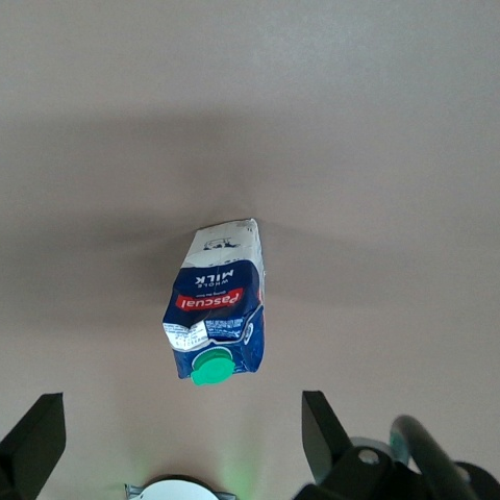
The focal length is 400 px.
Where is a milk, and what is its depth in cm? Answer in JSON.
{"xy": [216, 311], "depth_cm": 31.5}
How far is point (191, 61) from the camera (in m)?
0.416
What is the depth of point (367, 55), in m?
0.399
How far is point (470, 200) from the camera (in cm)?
44.5
